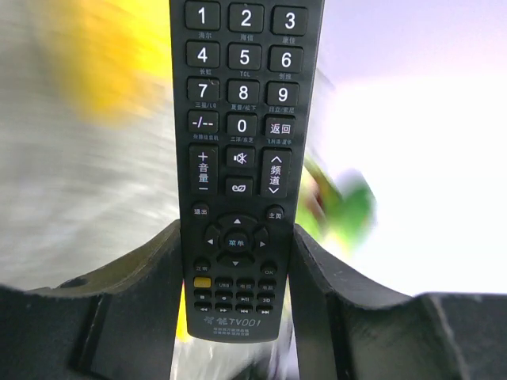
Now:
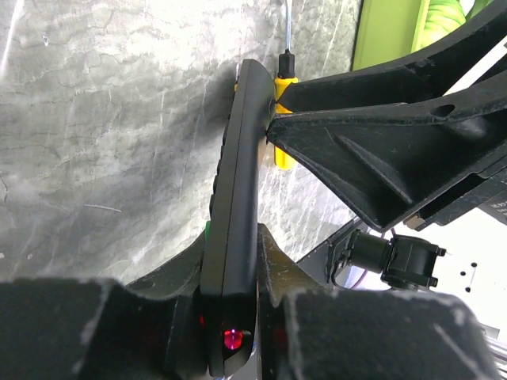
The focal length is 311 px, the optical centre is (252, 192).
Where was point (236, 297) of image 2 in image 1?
moved
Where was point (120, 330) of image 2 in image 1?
on the gripper
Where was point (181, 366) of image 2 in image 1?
on the gripper
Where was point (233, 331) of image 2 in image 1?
moved
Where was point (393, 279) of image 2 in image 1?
out of view
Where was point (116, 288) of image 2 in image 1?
on the gripper
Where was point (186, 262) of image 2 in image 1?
on the gripper
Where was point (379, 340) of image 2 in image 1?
on the gripper
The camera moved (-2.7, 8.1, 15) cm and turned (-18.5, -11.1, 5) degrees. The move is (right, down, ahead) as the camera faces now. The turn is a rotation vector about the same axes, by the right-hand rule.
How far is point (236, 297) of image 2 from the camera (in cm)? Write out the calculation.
In image 1: it moved, so can't triangulate
Depth ≈ 7.9 cm
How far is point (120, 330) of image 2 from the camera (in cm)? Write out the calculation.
In image 1: it moves with the camera, so can't triangulate
Depth ≈ 3.7 cm
